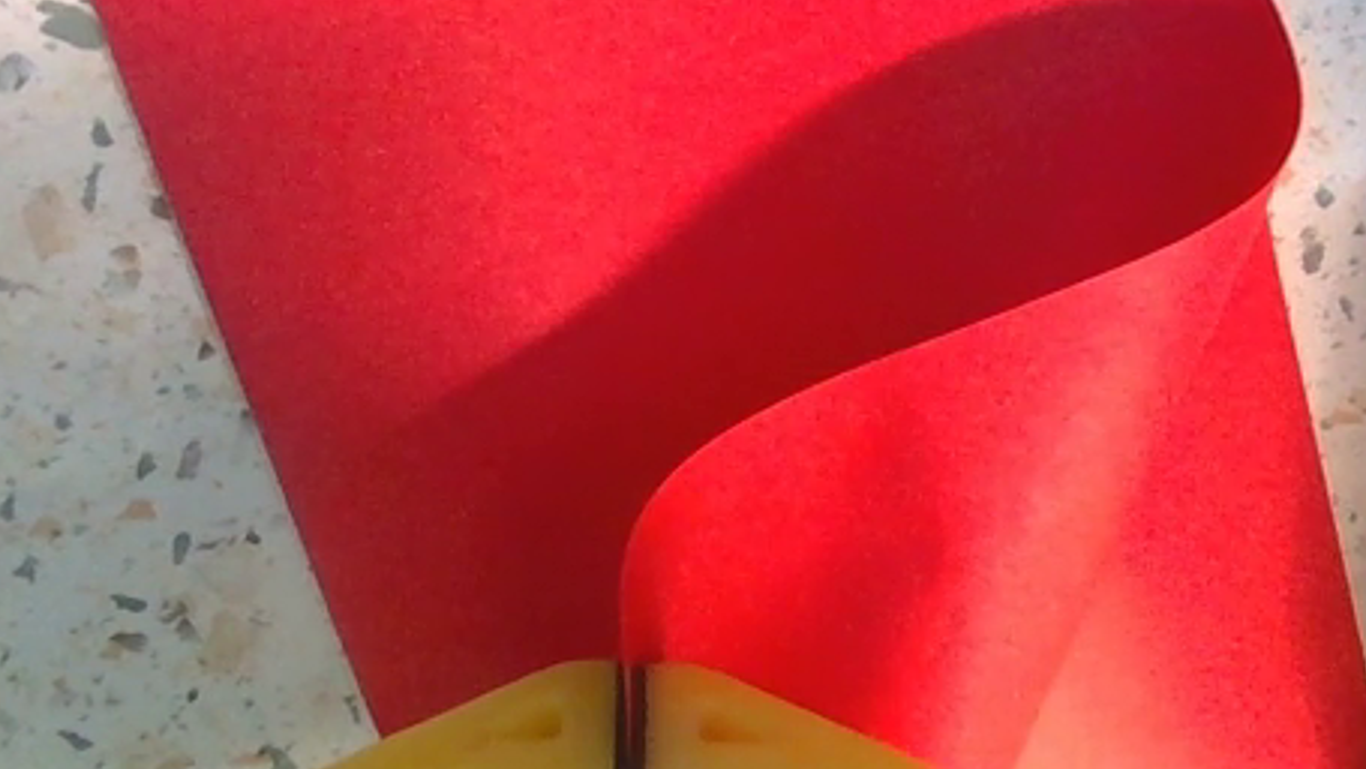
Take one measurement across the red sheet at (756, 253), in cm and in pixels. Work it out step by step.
Physical size ~ 10.1 cm
Opposite edges: (266, 428), (1290, 63)
Apparent size = sqrt((1290 - 266)**2 + (428 - 63)**2) = 1087 px
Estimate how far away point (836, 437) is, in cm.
10.2
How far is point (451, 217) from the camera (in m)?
0.094
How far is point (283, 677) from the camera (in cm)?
9.6
